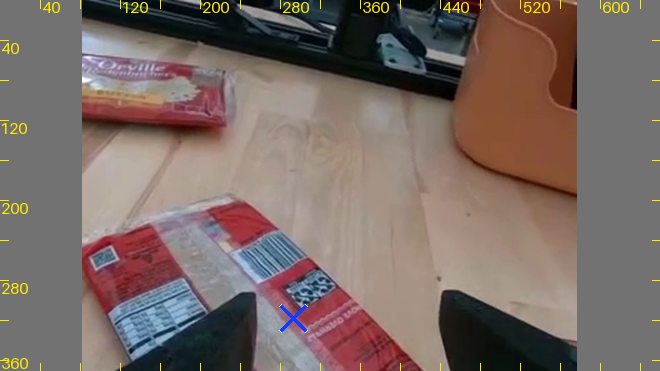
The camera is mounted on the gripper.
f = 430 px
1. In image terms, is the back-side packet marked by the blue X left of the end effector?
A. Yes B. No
A. Yes
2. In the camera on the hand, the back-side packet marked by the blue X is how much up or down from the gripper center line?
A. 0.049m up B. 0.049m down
B. 0.049m down
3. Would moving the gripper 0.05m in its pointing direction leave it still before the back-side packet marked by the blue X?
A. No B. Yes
B. Yes
